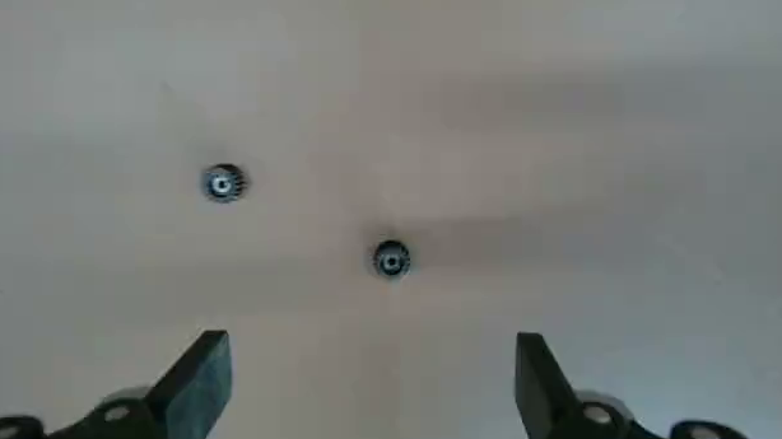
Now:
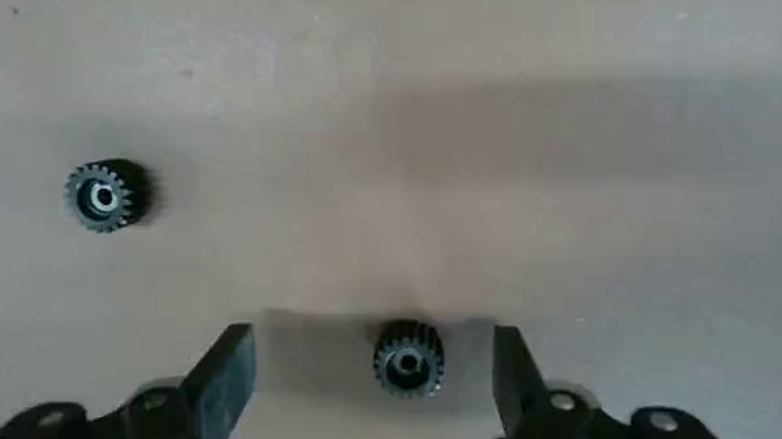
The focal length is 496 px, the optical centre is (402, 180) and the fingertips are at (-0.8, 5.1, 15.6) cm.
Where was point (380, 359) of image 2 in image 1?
[377, 260]
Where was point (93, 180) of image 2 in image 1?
[216, 175]
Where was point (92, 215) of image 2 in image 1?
[216, 194]
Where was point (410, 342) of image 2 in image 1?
[393, 251]
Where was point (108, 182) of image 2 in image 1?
[226, 176]
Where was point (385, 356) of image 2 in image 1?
[379, 258]
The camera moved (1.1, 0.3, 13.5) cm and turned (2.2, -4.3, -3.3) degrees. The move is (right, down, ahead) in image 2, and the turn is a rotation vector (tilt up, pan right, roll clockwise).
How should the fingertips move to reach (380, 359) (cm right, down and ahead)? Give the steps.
In image 1: (377, 260)
Lens distortion: small
Corrected for the turn = (377, 260) rotated by (-2.2, 4.3, 3.3) degrees = (409, 279)
Parallax in y = 279 - 359 = -80 px
Pixels from centre = 279 - 180 = 99 px
Depth = (focal length × move down - pixels from centre × move ahead) / parallax = (496 × 0.3 - 99 × 13.5) / (-80) = (148.8 - 1336.5) / (-80) = -1187.7 / (-80) = 14.8 cm
Right of the camera = (x - centre x) × depth / focal length = (380 - 402) × 14.8 / 496 = -0.7 cm
Down from the camera = (y - centre y) × depth / focal length = (359 - 180) × 14.8 / 496 = 5.3 cm
From the fingertips = (right, down, depth) - fingertips = (-0.7, 5.3, 14.8) - (-0.8, 5.1, 15.6) = (0.1, 0.2, -0.8) cm
Is that point where the fingertips would close? yes
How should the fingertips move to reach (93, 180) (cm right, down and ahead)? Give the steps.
In image 1: (216, 175)
Lens distortion: small
Corrected for the turn = (216, 175) rotated by (-2.2, 4.3, 3.3) degrees = (257, 185)
Parallax in x = 257 - 93 = 164 px
Pixels from centre = 257 - 402 = -145 px
Depth = (focal length × move right - pixels from centre × move ahead) / parallax = (496 × 1.1 - (-145) × 13.5) / 164 = (545.6 - (-1957.5)) / 164 = 2503.1 / 164 = 15.3 cm
Right of the camera = (x - centre x) × depth / focal length = (93 - 402) × 15.3 / 496 = -9.5 cm
Down from the camera = (y - centre y) × depth / focal length = (180 - 180) × 15.3 / 496 = 0.0 cm
From the fingertips = (right, down, depth) - fingertips = (-9.5, 0.0, 15.3) - (-0.8, 5.1, 15.6) = (-8.7, -5.1, -0.3) cm
Is that point where the fingertips would close? no
